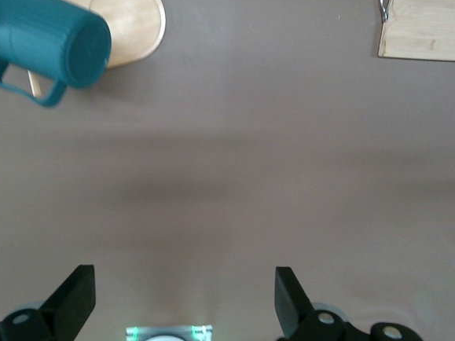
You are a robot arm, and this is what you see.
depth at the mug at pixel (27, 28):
267 mm.
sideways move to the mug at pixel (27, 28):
Left by 147 mm.
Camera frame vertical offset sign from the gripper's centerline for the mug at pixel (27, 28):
Up.
